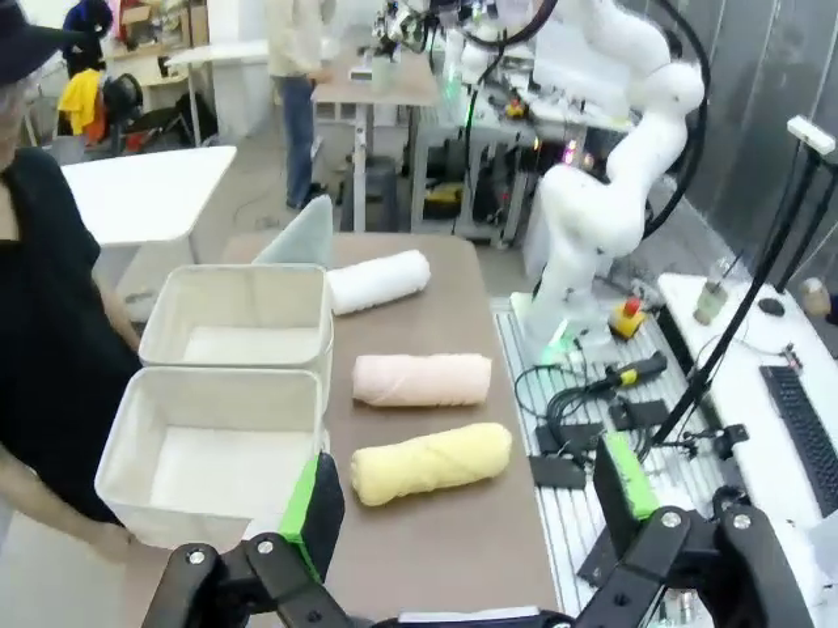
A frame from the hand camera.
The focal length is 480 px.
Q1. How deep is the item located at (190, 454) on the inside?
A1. about 14 cm

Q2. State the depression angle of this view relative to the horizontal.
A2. about 42°

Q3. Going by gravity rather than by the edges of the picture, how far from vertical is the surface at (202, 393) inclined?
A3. about 3°

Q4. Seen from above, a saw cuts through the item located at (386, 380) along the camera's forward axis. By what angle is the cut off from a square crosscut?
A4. about 4°

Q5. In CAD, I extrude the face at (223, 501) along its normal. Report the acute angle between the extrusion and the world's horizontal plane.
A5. about 90°

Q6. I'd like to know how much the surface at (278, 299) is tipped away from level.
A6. about 88°

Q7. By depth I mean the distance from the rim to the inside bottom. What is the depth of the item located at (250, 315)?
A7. about 14 cm

